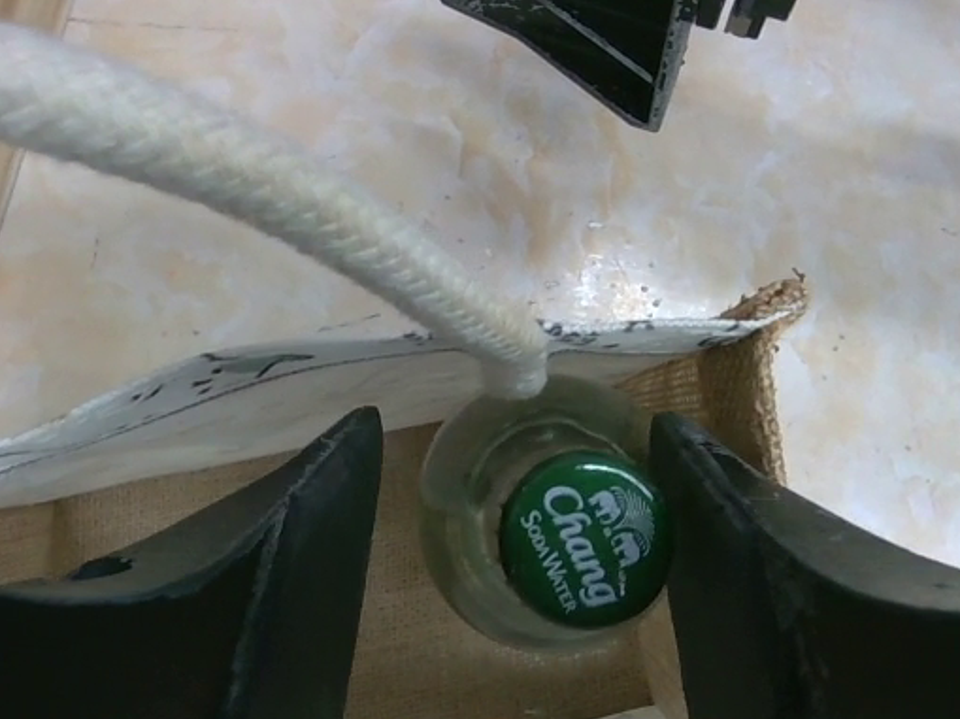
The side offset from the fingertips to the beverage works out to 0.5 cm to the right.
